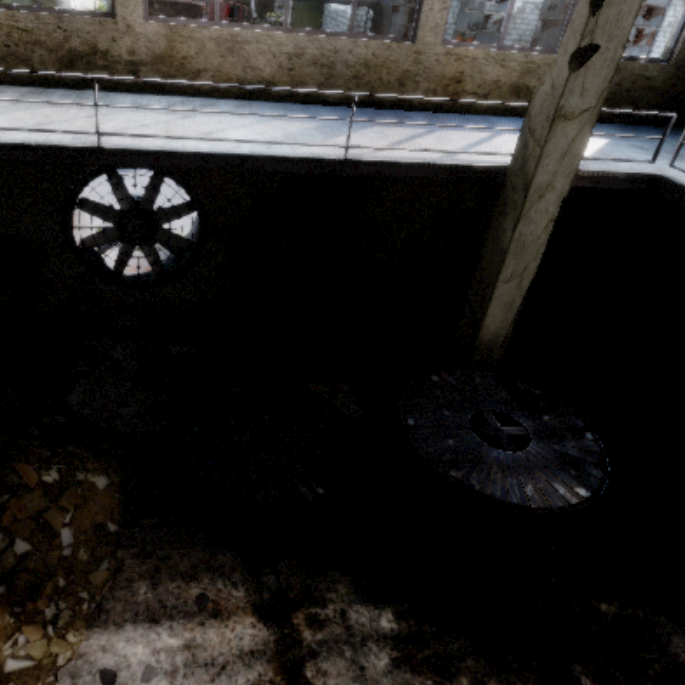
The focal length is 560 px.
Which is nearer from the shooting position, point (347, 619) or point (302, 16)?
point (347, 619)

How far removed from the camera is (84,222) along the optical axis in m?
8.71

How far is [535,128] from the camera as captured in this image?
586cm

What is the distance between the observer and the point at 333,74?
7.68 metres

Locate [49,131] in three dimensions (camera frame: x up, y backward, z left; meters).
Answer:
(2.06, -4.95, 2.86)

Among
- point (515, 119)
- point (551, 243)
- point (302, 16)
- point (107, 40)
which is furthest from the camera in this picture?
point (302, 16)

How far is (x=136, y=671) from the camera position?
208 inches

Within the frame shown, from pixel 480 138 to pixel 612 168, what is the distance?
5.13 ft

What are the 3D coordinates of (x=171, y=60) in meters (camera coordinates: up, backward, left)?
(3.82, -6.99, 2.31)

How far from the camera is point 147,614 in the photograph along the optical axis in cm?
571

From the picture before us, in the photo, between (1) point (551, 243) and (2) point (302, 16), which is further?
(2) point (302, 16)

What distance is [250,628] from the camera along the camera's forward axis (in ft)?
19.2

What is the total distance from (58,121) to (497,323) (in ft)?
18.4

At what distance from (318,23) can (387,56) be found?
2947 centimetres

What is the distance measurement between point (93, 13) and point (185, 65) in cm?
131

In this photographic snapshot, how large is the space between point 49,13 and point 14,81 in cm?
100

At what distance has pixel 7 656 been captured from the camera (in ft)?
16.6

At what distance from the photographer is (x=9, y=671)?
5008mm

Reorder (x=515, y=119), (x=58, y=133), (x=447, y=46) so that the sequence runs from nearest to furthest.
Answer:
(x=58, y=133), (x=447, y=46), (x=515, y=119)

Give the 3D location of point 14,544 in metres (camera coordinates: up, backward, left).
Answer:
(-2.07, -5.51, 3.39)

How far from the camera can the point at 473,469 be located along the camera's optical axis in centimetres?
577

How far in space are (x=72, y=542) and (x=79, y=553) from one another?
5.4 inches

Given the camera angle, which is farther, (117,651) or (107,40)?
(107,40)
